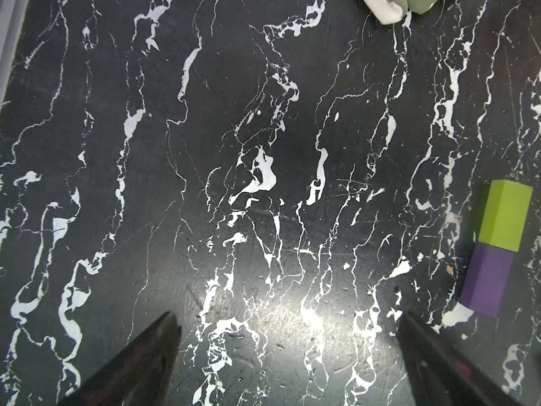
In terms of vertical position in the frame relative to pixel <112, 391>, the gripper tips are further up.
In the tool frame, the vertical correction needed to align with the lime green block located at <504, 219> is 30 mm down.
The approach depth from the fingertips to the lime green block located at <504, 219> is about 123 mm.
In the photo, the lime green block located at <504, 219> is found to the right of the gripper.
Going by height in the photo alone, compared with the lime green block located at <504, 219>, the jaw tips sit lower.
